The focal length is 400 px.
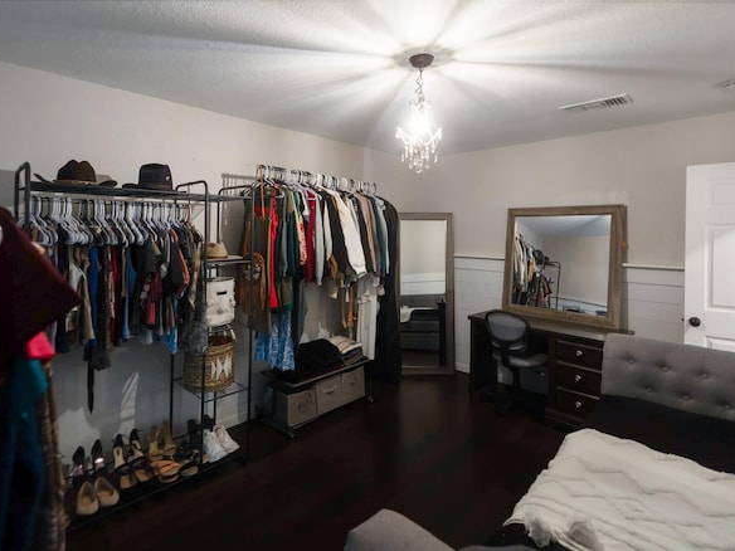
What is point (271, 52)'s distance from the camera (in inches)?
76.0

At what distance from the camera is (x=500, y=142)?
12.3 feet

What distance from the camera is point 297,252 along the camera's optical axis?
2.79m

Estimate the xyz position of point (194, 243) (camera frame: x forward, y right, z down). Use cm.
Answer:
(237, -104, -19)

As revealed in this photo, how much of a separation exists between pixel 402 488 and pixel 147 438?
166 cm

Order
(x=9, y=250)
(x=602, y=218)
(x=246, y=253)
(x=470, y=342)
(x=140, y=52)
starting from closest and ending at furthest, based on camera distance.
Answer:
(x=9, y=250)
(x=140, y=52)
(x=246, y=253)
(x=602, y=218)
(x=470, y=342)

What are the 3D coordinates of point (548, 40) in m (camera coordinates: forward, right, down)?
(1.83, 0.83, -1.07)

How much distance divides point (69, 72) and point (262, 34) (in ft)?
4.06

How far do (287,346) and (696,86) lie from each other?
3.03 m

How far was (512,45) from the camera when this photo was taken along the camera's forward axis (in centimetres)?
188

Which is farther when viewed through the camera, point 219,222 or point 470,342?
point 470,342

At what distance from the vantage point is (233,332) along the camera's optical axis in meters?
2.85

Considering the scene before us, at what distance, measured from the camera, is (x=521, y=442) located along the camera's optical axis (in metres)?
2.85

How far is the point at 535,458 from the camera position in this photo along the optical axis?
2.65 metres

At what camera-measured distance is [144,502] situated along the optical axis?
2184 mm

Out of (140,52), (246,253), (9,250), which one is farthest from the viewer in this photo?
(246,253)

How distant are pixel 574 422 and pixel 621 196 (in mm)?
1850

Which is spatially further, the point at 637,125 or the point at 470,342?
the point at 470,342

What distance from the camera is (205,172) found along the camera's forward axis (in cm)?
286

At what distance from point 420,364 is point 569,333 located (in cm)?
161

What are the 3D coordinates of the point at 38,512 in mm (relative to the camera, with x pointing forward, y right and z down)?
(740, -620, 447)

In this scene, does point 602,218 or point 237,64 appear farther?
point 602,218

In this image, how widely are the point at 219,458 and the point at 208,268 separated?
1192 millimetres
